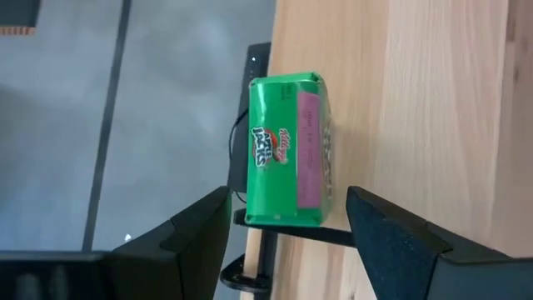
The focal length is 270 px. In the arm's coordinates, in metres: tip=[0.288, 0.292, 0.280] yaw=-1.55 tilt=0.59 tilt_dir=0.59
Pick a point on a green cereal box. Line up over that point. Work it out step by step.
Green cereal box: at (289, 144)
Spot straight below the gripper: (301, 198)
Offset right in the image ≈ -0.004 m
Offset up in the image ≈ 0.024 m
Image right, in the arm's axes = (cos(yaw), sin(yaw)) = (cos(-1.55), sin(-1.55)) = (0.021, -1.000)
Image up, in the arm's axes = (-sin(yaw), cos(yaw)) = (1.000, 0.021)
Move = offset right × image right + offset up × image up = -0.004 × (0.021, -1.000) + 0.024 × (1.000, 0.021) = (0.024, 0.005) m
New position = tip + move = (0.288, 0.292) + (0.024, 0.005) = (0.312, 0.297) m
Distance to move = √(0.024² + 0.005²) = 0.025 m
Lined up before moving (within 0.02 m)? 0.025 ≥ 0.02, so no
